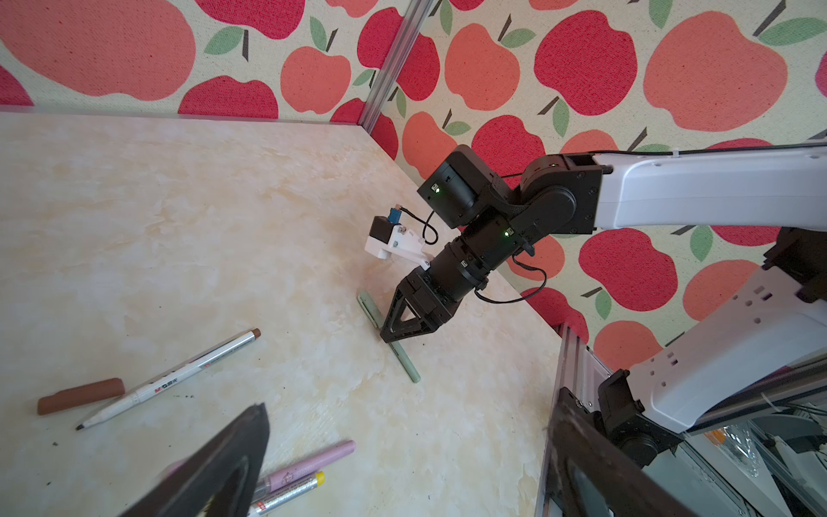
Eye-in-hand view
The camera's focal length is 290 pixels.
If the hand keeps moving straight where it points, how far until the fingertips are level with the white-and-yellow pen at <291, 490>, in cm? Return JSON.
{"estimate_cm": 7.0}
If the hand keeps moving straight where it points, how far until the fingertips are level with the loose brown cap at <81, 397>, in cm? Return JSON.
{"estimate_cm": 8.4}
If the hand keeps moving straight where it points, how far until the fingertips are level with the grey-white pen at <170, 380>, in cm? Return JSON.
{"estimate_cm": 11.1}
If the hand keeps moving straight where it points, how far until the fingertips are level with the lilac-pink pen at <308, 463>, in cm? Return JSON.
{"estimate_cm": 9.0}
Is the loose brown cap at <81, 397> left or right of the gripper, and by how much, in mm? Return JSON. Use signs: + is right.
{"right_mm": -233}
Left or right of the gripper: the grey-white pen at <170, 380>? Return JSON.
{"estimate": "left"}
